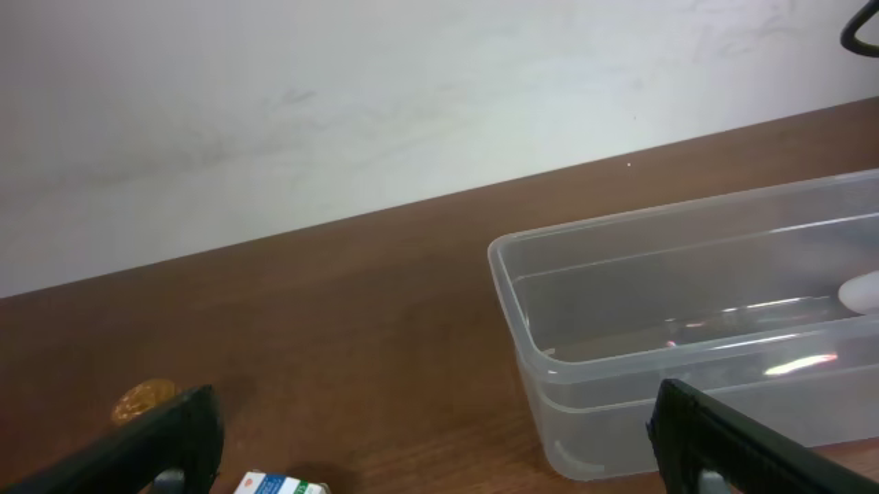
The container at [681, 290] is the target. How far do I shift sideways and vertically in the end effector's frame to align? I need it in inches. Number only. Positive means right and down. (7.1, 4.1)
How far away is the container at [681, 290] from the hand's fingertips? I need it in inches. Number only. 11.8
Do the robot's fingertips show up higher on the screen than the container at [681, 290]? no
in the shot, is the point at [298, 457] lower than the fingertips yes
